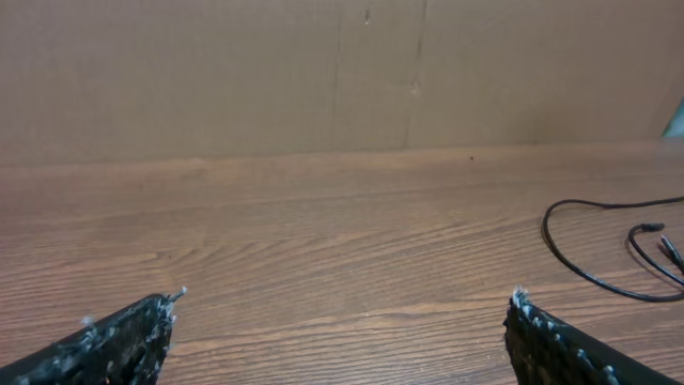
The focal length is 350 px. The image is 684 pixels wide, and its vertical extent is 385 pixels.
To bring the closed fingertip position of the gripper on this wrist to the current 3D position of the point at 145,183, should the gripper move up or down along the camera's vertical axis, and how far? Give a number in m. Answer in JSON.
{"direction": "up", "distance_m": 0.048}

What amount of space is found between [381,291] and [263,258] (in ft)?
0.427

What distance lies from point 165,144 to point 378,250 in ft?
1.315

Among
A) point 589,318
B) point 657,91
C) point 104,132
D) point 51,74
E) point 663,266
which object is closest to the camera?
point 589,318

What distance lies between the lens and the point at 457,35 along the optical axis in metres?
0.604

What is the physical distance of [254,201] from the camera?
0.475 metres

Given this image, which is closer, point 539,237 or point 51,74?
point 539,237

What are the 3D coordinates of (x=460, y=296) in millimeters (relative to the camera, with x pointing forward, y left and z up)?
(341, -114, -102)

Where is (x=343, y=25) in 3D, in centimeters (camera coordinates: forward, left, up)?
(55.1, 0.1, 26.8)

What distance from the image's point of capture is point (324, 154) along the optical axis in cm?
63.0

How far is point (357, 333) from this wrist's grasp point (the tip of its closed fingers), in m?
0.220

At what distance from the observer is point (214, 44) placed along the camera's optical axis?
516 millimetres

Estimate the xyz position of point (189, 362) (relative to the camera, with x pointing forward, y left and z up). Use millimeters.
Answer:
(265, 119, -130)

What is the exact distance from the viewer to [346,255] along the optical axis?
387 mm

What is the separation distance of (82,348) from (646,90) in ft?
3.366

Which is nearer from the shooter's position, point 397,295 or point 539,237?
point 397,295

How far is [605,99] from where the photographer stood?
29.23 inches

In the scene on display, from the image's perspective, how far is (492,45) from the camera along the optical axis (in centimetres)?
62.7

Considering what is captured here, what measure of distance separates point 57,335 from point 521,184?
2.005ft

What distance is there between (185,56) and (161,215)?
24.6 centimetres

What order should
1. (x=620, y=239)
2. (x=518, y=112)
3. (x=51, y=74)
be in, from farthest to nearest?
(x=518, y=112), (x=51, y=74), (x=620, y=239)

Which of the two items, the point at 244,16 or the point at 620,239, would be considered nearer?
the point at 620,239

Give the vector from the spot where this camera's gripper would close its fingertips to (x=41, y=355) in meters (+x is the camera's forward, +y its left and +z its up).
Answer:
(-0.034, 0.053, 0.005)

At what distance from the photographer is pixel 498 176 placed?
587 millimetres

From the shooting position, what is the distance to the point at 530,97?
27.41 inches

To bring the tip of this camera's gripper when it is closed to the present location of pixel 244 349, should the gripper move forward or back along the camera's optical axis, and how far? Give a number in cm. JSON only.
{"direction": "forward", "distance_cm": 18.2}

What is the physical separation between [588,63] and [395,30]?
1.388 ft
